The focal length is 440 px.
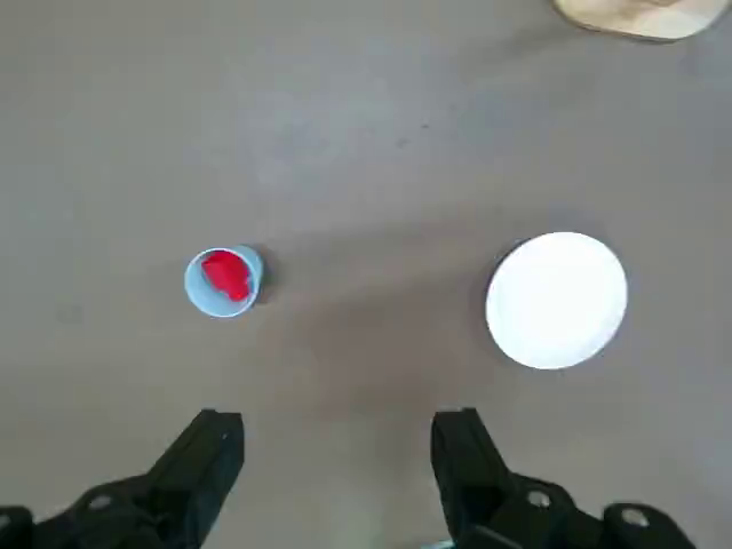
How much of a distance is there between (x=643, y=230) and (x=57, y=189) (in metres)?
0.728

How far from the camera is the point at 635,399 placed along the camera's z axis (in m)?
0.628

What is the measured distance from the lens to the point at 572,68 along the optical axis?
0.517 meters

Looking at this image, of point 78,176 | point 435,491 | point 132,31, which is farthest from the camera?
point 435,491

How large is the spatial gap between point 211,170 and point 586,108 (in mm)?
456

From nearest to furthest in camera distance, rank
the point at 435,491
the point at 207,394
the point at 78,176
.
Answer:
the point at 78,176 < the point at 207,394 < the point at 435,491

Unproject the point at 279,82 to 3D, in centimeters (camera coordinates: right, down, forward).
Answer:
(-10.3, -22.6, 50.6)

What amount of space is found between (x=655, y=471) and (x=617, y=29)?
617mm

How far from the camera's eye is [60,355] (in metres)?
0.572

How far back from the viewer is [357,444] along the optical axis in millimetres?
623

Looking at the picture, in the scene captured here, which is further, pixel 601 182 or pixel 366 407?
pixel 366 407

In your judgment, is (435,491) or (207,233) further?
(435,491)

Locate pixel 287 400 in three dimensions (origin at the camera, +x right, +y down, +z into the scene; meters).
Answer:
(-0.111, 0.166, 0.602)

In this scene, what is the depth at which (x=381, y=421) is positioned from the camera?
0.616 m

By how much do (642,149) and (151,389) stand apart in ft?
2.306

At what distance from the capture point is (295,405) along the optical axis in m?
0.604

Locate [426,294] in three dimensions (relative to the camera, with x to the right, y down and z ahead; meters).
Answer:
(0.073, 0.020, 0.574)

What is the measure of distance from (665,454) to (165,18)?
0.881 metres

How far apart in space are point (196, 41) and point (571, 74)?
0.435m

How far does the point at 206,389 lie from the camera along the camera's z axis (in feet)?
1.945

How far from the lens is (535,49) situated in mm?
511

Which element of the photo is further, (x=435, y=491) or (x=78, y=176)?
(x=435, y=491)

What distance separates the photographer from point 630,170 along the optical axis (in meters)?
0.548
